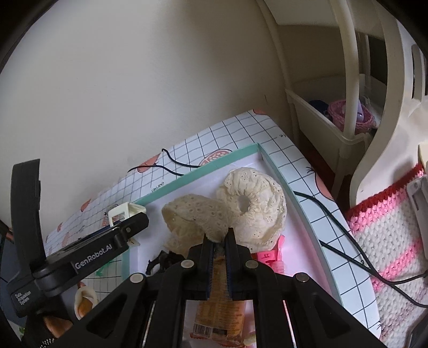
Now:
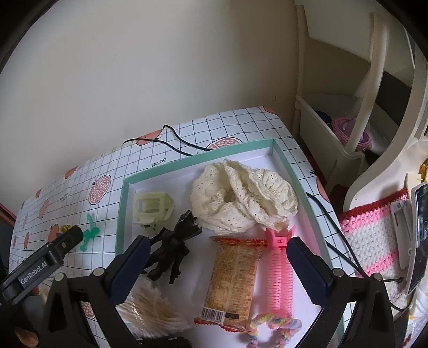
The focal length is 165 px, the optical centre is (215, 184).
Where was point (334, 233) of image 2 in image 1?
[341, 235]
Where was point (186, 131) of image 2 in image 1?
[180, 151]
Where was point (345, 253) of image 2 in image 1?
[356, 256]
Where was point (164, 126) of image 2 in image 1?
[162, 150]
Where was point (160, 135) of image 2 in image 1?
[158, 160]
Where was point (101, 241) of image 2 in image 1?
[114, 266]
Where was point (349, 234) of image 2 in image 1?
[360, 233]
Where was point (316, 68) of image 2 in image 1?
[298, 55]
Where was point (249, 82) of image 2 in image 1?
[233, 88]
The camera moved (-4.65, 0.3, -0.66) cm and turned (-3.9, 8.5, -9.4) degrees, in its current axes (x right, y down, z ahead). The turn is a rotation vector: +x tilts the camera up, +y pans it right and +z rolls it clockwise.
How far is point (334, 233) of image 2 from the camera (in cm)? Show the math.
Same point in image 1: (341, 235)
Lens distortion: too large to triangulate
Depth by eye: about 16.1 cm
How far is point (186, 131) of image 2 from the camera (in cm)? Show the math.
Same point in image 1: (180, 151)
Lens distortion: small
Corrected for the turn = (180, 151) rotated by (3.9, -8.5, 9.4) degrees = (160, 130)
Disparity in x = 160 - 186 = -26 px
Pixels from centre = 160 - 215 = -55 px
Depth = (focal length * move right - pixels from centre * move ahead) / disparity = (165 * (-4.65) - (-55) * (-0.66)) / (-26) = (-767.25 - 36.3) / (-26) = -803.55 / (-26) = 30.9 cm
